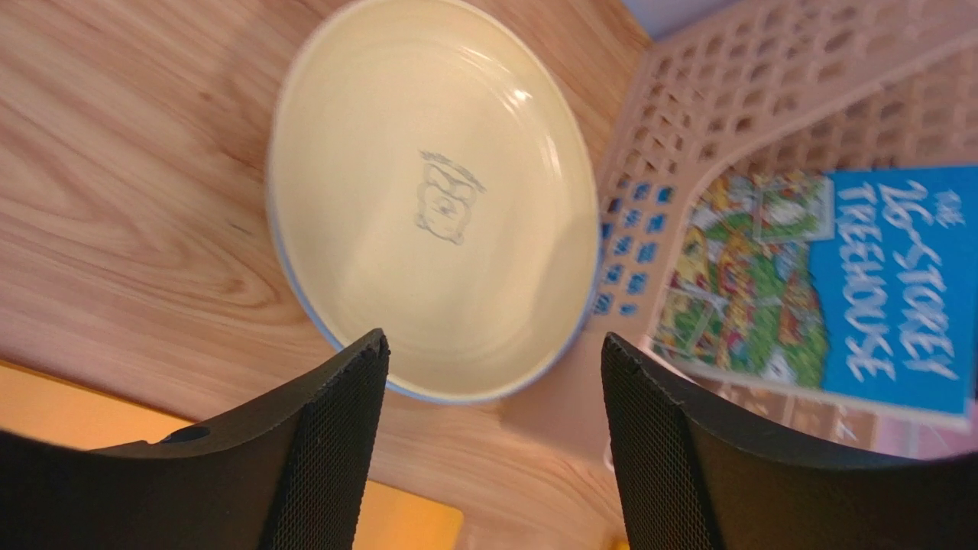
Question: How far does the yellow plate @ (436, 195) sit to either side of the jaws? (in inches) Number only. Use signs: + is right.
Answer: -1.3

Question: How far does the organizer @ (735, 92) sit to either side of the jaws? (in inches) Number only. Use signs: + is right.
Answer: +5.7

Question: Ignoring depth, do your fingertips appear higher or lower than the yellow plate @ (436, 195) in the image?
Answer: lower

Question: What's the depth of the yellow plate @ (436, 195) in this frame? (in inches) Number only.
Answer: 11.0

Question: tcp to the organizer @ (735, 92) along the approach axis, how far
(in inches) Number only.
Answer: 7.9

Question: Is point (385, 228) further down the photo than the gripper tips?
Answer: no

